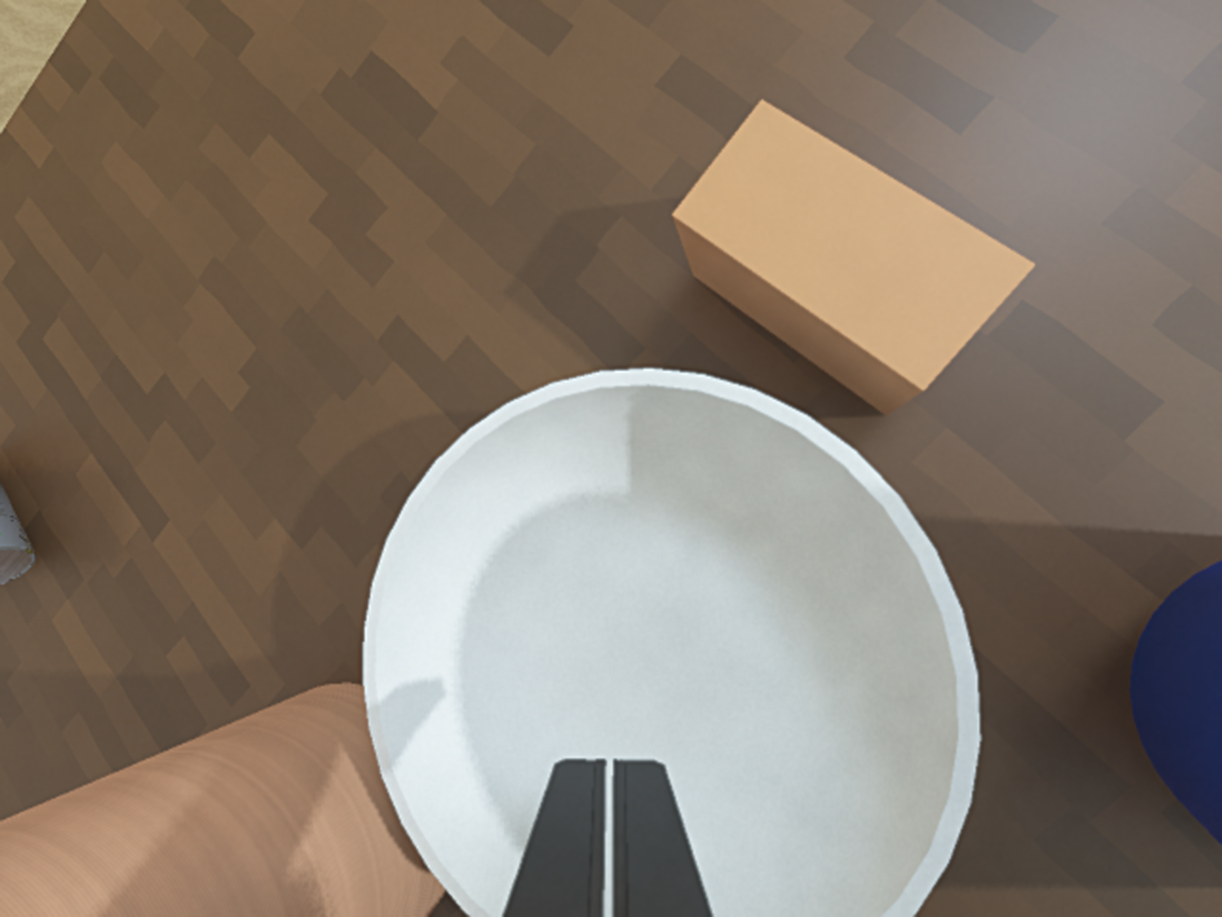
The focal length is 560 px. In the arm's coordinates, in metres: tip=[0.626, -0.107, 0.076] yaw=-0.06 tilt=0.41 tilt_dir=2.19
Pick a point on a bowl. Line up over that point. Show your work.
Bowl: pixel (674, 646)
Where the gripper would land: (668, 667)
Error right in the picture ≈ 0.002 m
Error up in the picture ≈ 0.005 m
Picture right, in the arm's axes = (cos(yaw), sin(yaw)) = (cos(-0.06), sin(-0.06)) = (0.998, -0.060)
Picture up, in the arm's axes = (-sin(yaw), cos(yaw)) = (0.060, 0.998)
Move = error right · picture right + error up · picture up = 0.002 · (0.998, -0.060) + 0.005 · (0.060, 0.998) = (0.002, 0.005) m
Goal = tip + move = (0.626, -0.107) + (0.002, 0.005) = (0.628, -0.102) m
Distance to move = √(0.002² + 0.005²) = 0.005 m
Lined up before moving (within 0.02 m)? 0.005 < 0.02, so yes
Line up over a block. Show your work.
Block: pixel (841, 258)
Where the gripper would land: (668, 667)
Error right in the picture ≈ 0.036 m
Error up in the picture ≈ 0.084 m
Picture right, in the arm's axes = (cos(yaw), sin(yaw)) = (cos(-0.06), sin(-0.06)) = (0.998, -0.060)
Picture up, in the arm's axes = (-sin(yaw), cos(yaw)) = (0.060, 0.998)
Move = error right · picture right + error up · picture up = 0.036 · (0.998, -0.060) + 0.084 · (0.060, 0.998) = (0.041, 0.082) m
Goal = tip + move = (0.626, -0.107) + (0.041, 0.082) = (0.667, -0.025) m
Distance to move = √(0.041² + 0.082²) = 0.092 m
Lined up before moving (within 0.02 m)? 0.092 ≥ 0.02, so no
